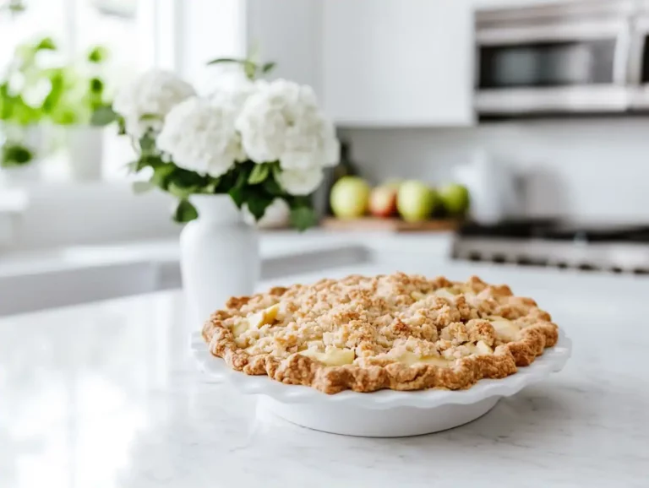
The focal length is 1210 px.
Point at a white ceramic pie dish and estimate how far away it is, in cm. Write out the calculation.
Location: (380, 402)
Opposite edges: (211, 378), (563, 365)
Apparent size = √((563 - 211)² + (378 - 365)²) = 352 px
True size ≈ 25.0 cm
Distance from the camera = focal length · true size / apparent size = 1210 · 25.0 / 352 = 85.9 cm
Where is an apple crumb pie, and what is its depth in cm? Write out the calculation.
Location: (380, 333)
Opposite edges: (203, 336), (555, 331)
Apparent size = √((555 - 203)² + (336 - 331)²) = 352 px
True size ≈ 26.1 cm
Distance from the camera = focal length · true size / apparent size = 1210 · 26.1 / 352 = 89.7 cm
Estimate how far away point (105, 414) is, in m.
0.922
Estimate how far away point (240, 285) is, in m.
1.224
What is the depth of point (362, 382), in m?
0.823
